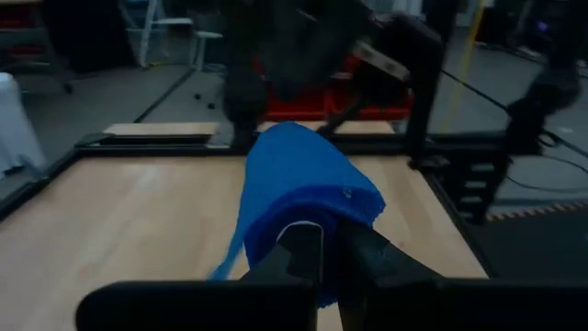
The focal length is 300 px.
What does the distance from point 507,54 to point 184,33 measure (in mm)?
5327

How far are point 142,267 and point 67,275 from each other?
9.5 centimetres

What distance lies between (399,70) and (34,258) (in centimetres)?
51.7

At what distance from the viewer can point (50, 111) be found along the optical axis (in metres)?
2.84

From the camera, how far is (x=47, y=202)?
514 mm

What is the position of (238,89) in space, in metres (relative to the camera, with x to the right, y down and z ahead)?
(-0.106, -0.145, 0.550)

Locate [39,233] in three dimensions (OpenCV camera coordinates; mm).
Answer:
(-391, 100, 448)

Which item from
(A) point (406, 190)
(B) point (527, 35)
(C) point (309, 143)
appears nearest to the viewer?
(C) point (309, 143)

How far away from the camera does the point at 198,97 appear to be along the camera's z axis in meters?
3.19

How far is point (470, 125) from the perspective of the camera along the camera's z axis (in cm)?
271.2

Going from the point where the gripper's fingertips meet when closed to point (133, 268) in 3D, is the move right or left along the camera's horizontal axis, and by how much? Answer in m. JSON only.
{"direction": "left", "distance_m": 0.226}

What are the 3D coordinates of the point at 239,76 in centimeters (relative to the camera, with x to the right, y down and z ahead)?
(-10.4, -16.8, 54.6)

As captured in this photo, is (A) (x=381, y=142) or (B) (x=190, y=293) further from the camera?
(A) (x=381, y=142)

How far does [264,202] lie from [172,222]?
1.391ft

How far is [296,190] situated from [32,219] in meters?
0.58

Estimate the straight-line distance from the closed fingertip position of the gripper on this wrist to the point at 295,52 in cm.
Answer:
10.2

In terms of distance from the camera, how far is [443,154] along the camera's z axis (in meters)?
0.64

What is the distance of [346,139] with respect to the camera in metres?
0.67

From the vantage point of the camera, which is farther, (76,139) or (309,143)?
(76,139)

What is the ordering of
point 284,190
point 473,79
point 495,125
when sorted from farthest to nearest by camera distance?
point 473,79
point 495,125
point 284,190

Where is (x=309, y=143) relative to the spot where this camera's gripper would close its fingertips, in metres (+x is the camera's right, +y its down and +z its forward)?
(-0.004, -0.030, 0.027)

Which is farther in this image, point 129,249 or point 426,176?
point 426,176

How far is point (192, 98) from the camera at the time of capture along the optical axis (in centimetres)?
318.2

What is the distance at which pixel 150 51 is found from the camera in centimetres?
441.8

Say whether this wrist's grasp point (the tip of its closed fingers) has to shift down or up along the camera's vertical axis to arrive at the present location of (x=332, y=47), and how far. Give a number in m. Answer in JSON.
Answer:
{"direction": "up", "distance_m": 0.091}

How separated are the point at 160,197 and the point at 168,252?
0.462 ft

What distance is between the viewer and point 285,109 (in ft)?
6.25
